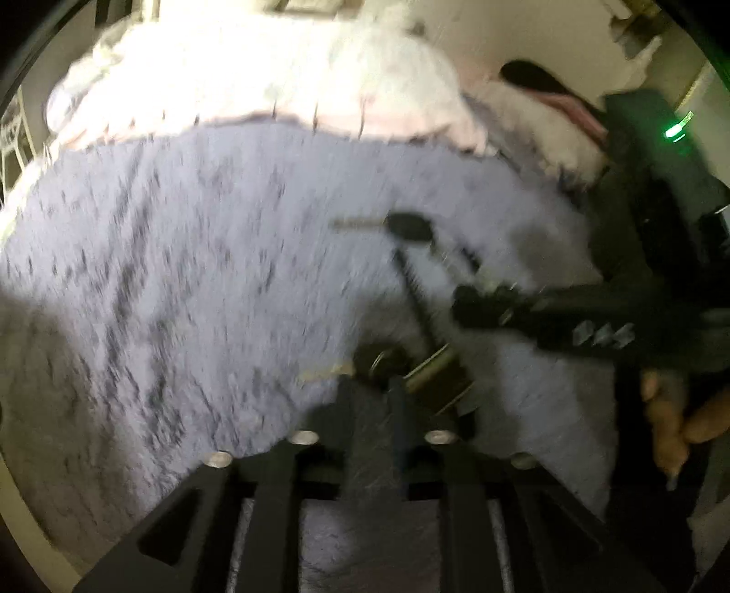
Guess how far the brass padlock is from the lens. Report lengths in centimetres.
14.5 cm.
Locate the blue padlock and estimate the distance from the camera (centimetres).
Not in frame.
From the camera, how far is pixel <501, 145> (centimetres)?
35.7 cm.
